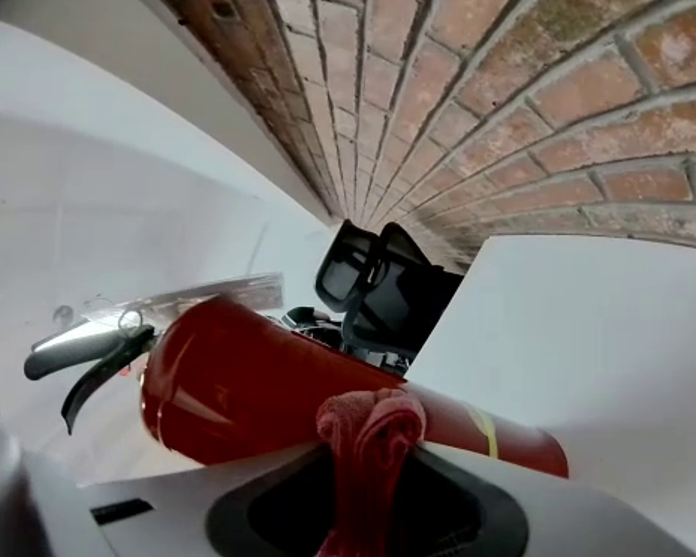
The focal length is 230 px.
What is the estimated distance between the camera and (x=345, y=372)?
0.147 metres

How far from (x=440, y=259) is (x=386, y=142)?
1.164 metres

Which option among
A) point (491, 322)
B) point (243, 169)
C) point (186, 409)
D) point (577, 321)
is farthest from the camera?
point (243, 169)

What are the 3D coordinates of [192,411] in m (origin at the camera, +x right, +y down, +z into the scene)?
(-0.089, 0.068, 0.099)

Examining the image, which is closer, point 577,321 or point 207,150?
point 577,321

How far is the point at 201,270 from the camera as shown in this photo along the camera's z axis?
2645 mm

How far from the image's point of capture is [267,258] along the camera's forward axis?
269.4 centimetres

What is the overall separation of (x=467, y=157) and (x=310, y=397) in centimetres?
42.2

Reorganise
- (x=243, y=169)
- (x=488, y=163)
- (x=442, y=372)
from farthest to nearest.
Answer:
1. (x=243, y=169)
2. (x=442, y=372)
3. (x=488, y=163)

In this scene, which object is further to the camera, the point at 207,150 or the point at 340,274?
the point at 340,274

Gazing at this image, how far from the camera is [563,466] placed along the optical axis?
131 millimetres

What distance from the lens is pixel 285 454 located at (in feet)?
0.227

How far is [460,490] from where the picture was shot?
4.4 centimetres

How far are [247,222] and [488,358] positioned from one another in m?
2.848

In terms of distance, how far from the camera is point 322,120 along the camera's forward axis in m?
0.495

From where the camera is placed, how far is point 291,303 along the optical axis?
107.07 inches

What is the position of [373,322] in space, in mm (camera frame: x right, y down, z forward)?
(92, 160, 815)

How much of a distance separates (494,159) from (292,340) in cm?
37.9

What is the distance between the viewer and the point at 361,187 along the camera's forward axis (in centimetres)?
91.7

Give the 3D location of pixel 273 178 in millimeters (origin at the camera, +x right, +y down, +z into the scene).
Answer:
(-265, -359, 798)

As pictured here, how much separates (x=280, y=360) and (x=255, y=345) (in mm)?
19

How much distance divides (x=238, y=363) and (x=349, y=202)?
1.353 meters

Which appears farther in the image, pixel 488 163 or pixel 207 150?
pixel 207 150
